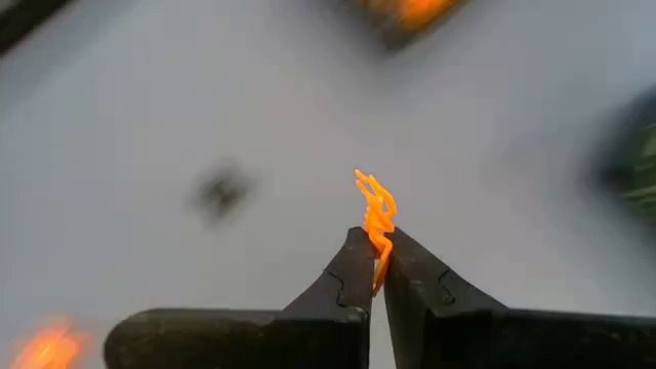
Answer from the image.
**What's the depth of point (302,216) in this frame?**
19.2 centimetres

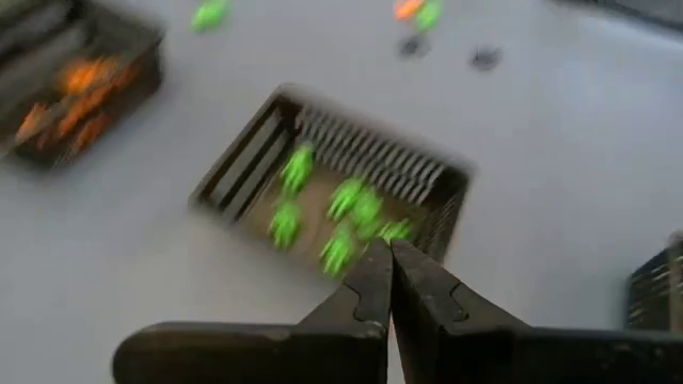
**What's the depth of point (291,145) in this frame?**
29.0 centimetres

